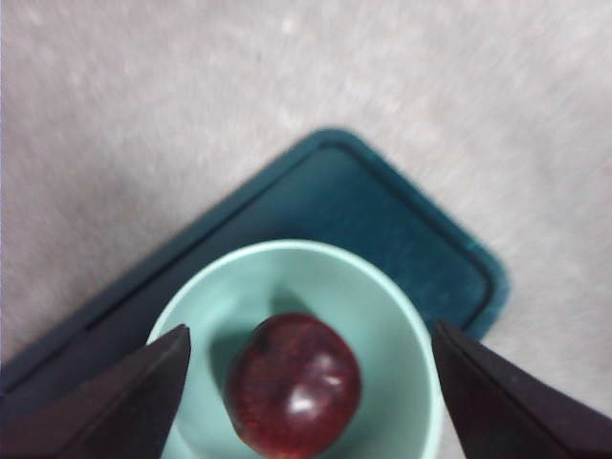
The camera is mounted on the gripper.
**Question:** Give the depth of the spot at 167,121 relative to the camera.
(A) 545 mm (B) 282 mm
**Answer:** (B) 282 mm

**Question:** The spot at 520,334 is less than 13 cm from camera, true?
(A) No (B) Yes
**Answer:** (A) No

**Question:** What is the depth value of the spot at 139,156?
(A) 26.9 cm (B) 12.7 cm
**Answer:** (A) 26.9 cm

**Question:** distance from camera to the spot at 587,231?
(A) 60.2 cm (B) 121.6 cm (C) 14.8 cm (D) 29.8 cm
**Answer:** (D) 29.8 cm

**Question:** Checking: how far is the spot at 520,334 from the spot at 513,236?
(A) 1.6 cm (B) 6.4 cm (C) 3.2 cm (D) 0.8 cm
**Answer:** (B) 6.4 cm

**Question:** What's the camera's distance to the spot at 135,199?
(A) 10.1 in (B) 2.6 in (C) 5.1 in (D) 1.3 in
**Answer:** (A) 10.1 in

